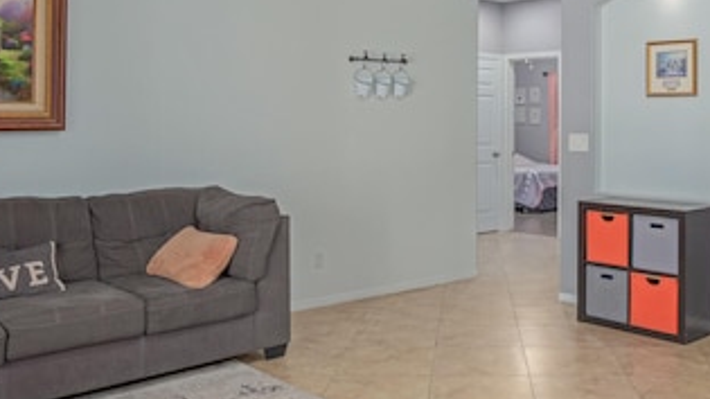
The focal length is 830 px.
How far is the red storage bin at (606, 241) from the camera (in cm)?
514.1
